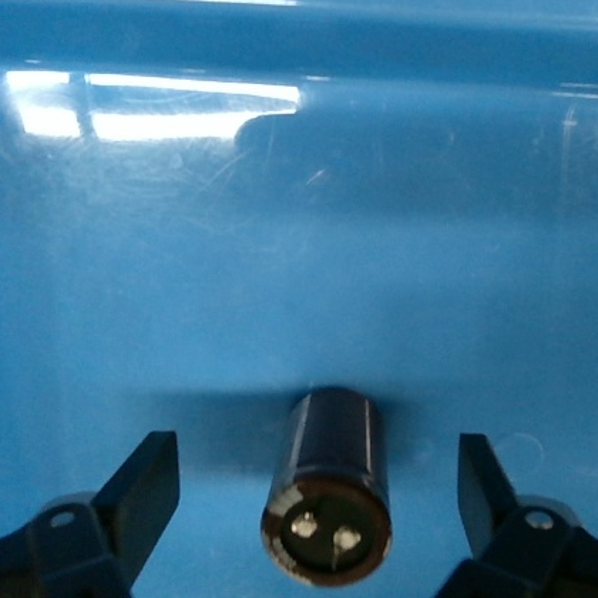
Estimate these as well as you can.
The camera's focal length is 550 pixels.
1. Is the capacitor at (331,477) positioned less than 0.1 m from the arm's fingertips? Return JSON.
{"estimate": true}
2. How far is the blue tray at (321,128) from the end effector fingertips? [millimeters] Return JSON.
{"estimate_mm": 99}
